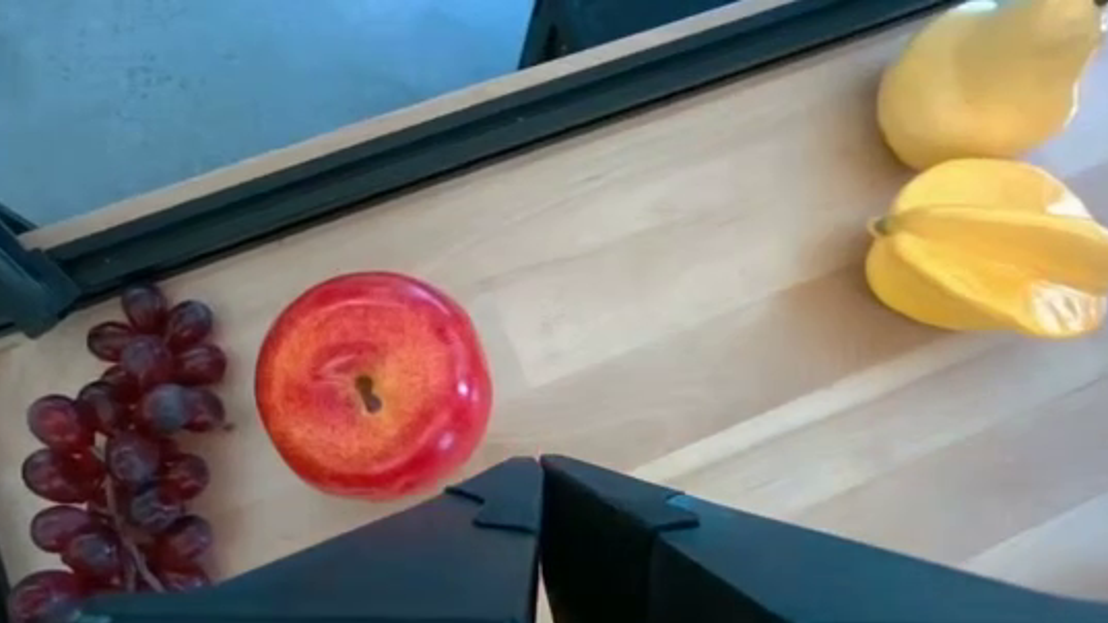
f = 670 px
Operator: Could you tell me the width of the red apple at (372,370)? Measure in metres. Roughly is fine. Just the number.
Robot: 0.08
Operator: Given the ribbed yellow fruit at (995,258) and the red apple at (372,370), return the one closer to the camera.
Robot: red apple
